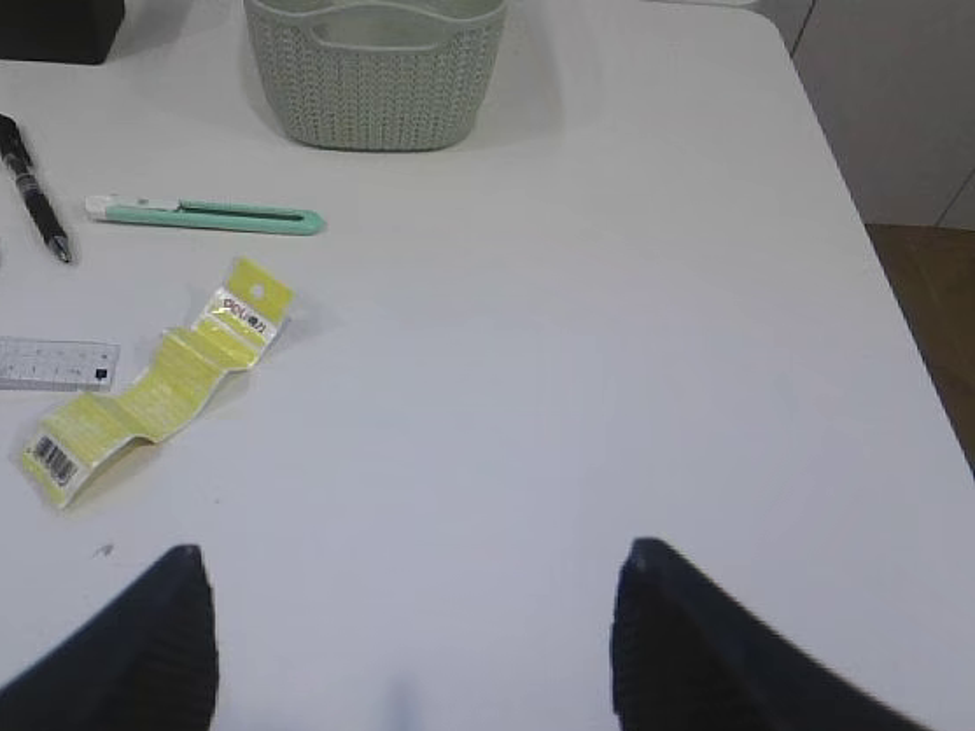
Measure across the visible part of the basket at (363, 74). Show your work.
Real size ≈ 13.2 cm
Opposite edges: (261, 75), (491, 75)
Size in the image = 491 − 261 = 230 px
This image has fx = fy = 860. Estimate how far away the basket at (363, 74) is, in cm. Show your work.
Distance = focal length × real size ÷ size in the image = 860 × 13.2 ÷ 230 = 49.4 cm
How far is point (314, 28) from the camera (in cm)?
45.9
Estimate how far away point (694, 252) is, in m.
0.495
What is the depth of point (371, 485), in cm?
39.0
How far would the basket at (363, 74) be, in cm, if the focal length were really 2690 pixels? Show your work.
Distance = focal length × real size ÷ size in the image = 2690 × 13.2 ÷ 230 = 154.4 cm
